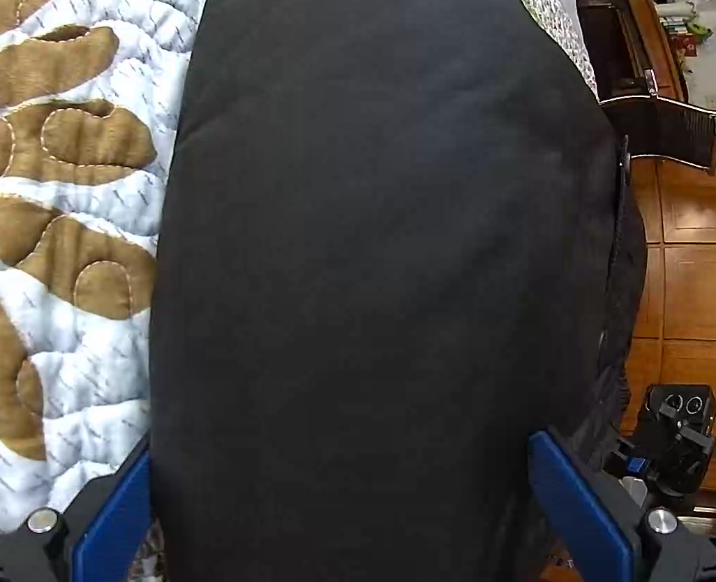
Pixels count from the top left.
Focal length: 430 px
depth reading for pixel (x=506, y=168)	4.5 inches
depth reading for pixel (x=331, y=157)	4.0 inches
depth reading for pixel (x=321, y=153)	4.0 inches
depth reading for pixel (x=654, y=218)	54.2 inches
